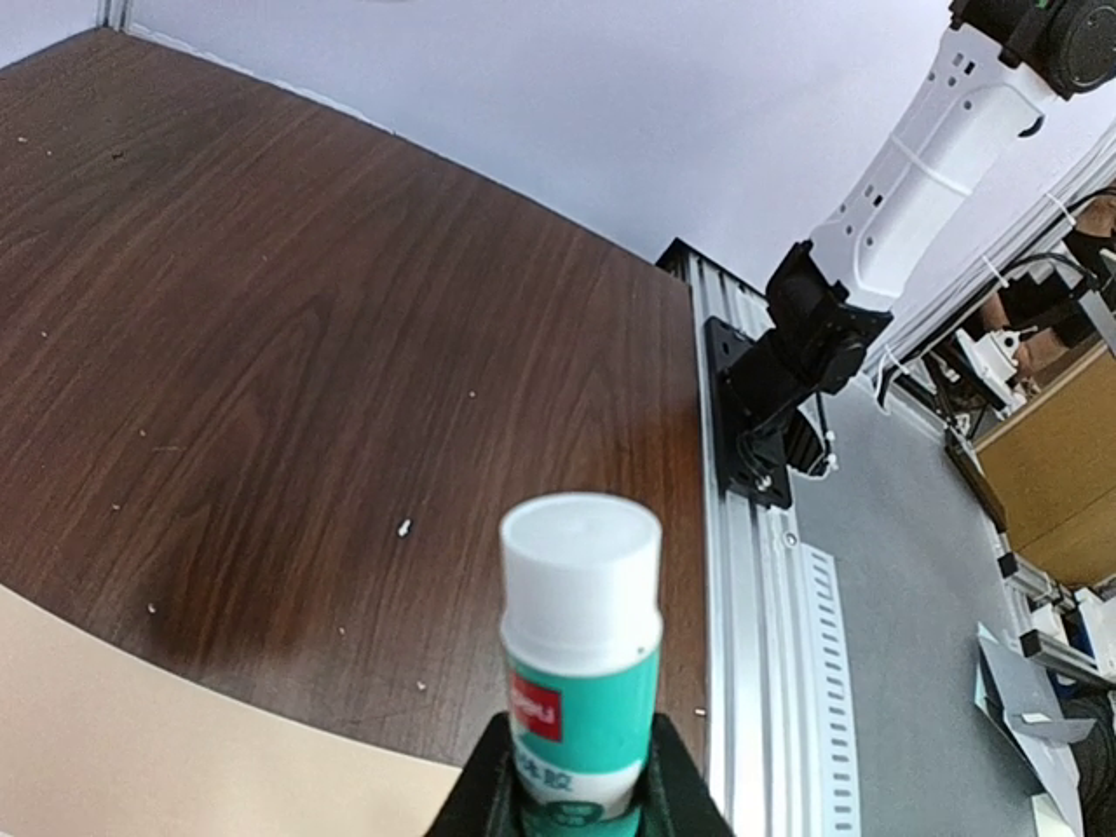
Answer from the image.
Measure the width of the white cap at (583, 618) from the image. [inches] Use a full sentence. Edge to edge, the white cap at (583, 618) spans 0.6 inches.
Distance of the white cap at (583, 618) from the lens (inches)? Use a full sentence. From where the picture was taken, the white cap at (583, 618) is about 2.3 inches away.
